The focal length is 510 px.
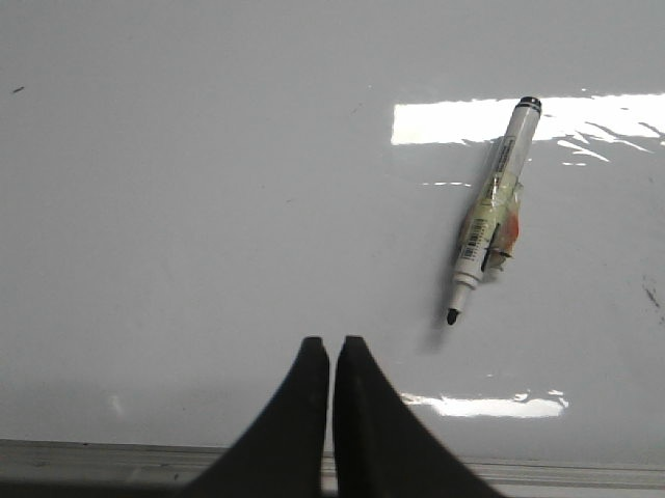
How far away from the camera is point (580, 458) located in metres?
0.257

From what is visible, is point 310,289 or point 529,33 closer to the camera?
point 310,289

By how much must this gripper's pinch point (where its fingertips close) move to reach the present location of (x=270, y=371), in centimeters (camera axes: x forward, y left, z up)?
(15.0, 3.2, -4.2)

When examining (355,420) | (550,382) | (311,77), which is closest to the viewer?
(355,420)

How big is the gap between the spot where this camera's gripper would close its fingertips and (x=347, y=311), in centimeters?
16.1

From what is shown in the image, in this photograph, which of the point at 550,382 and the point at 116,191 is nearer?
the point at 550,382

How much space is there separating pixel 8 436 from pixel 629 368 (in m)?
0.316

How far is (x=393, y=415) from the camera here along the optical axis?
81 millimetres

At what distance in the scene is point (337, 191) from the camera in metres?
0.300

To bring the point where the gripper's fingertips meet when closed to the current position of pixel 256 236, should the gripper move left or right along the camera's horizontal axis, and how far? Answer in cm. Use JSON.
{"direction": "left", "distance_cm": 4.3}

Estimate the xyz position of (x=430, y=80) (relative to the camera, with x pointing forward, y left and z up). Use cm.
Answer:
(32.5, -6.2, 9.4)

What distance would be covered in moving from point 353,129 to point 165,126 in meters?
0.115

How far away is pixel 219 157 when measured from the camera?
1.009ft

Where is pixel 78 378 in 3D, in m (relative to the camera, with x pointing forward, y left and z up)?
(0.265, 0.131, -0.077)

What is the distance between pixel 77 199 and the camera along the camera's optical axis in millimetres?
298

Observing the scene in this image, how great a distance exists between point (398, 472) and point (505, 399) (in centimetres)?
22.1

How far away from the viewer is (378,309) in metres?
0.277

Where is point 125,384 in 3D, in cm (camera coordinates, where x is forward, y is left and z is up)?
(26.5, 10.6, -8.0)

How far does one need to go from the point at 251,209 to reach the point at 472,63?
6.64 inches

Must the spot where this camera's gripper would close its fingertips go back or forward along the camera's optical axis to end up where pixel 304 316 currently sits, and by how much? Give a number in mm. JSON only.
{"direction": "forward", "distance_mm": 160}

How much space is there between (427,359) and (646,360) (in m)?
0.114

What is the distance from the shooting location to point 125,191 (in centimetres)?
30.0

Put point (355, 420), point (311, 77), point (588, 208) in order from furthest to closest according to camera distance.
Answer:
1. point (311, 77)
2. point (588, 208)
3. point (355, 420)

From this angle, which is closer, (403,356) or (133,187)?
(403,356)

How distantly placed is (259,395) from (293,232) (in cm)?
8.9

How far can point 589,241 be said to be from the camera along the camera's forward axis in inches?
11.43

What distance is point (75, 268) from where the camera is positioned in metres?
0.285
